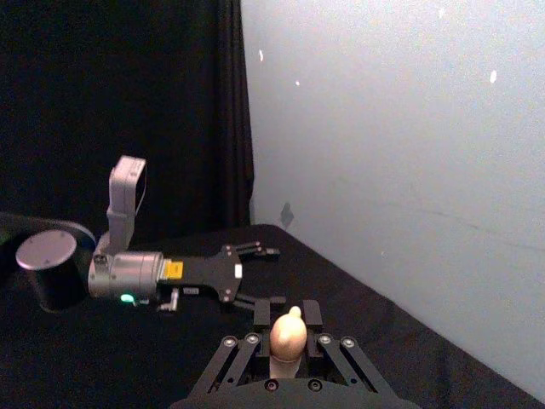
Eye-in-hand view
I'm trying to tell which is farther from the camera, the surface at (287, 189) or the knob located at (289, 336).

the surface at (287, 189)

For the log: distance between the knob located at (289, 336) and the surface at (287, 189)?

around 73 cm

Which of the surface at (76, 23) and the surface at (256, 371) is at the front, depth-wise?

the surface at (256, 371)

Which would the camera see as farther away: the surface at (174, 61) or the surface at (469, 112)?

the surface at (174, 61)

